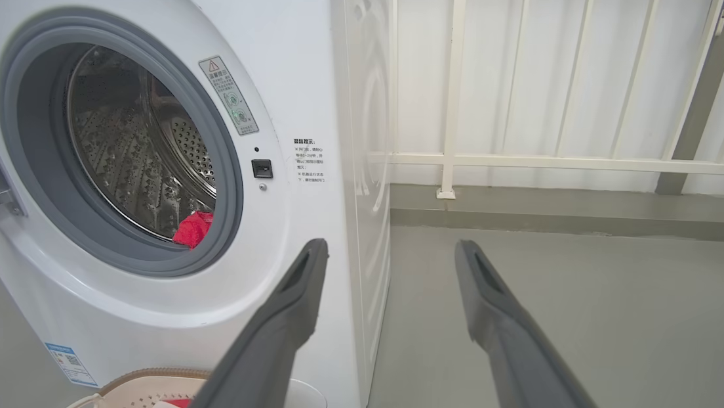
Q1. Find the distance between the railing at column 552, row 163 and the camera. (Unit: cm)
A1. 114.1 centimetres

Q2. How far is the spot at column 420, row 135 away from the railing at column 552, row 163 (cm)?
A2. 49.4 centimetres

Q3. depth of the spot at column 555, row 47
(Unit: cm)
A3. 107.5 centimetres

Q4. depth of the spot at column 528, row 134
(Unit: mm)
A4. 1190 millimetres

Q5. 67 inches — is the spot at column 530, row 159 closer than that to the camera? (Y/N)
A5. Y

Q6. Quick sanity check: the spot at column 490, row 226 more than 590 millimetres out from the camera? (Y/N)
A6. Y

